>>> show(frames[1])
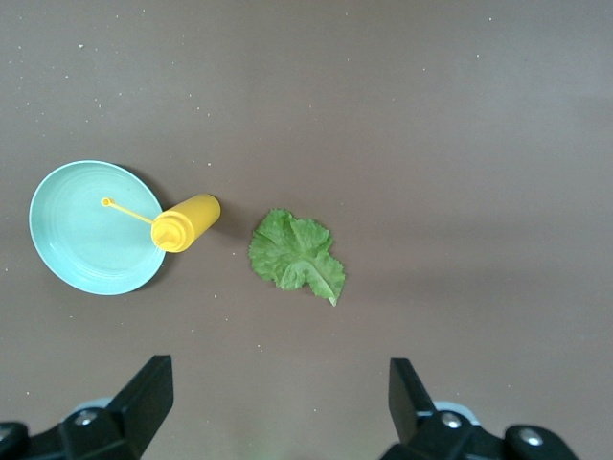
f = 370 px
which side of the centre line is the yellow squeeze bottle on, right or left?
left

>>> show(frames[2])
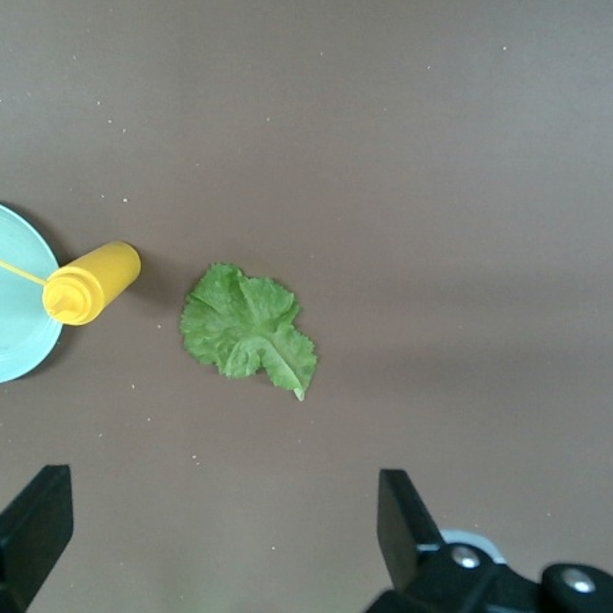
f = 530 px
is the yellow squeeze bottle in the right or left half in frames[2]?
left

